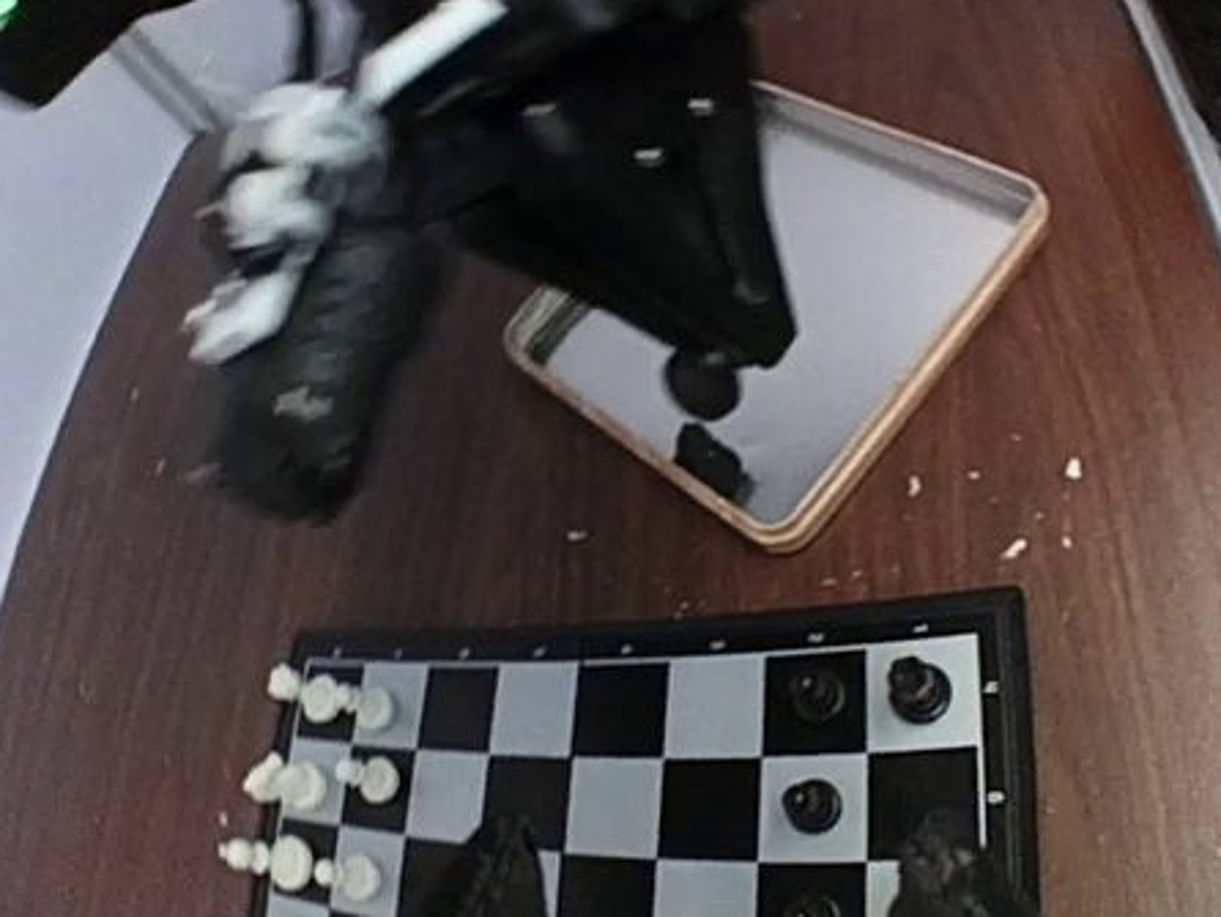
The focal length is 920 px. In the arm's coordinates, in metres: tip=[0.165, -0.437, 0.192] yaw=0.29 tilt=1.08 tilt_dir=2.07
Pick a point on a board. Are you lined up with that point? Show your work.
Board: pixel (647, 748)
Going straight down, the gripper lands at: (952, 905)
Error right in the image ~ -0.087 m
Error up in the image ~ 0.052 m
Image right, in the arm's axes = (cos(yaw), sin(yaw)) = (cos(0.29), sin(0.29)) = (0.958, 0.286)
Image up, in the arm's axes = (-sin(yaw), cos(yaw)) = (-0.286, 0.958)
Move = error right * image right + error up * image up = -0.087 * (0.958, 0.286) + 0.052 * (-0.286, 0.958) = (-0.098, 0.025) m
Goal = tip + move = (0.165, -0.437) + (-0.098, 0.025) = (0.067, -0.412) m
Distance to move = sqrt((-0.098)**2 + 0.025**2) = 0.101 m
Lined up (within 0.02 m)? 0.101 >= 0.02, so no
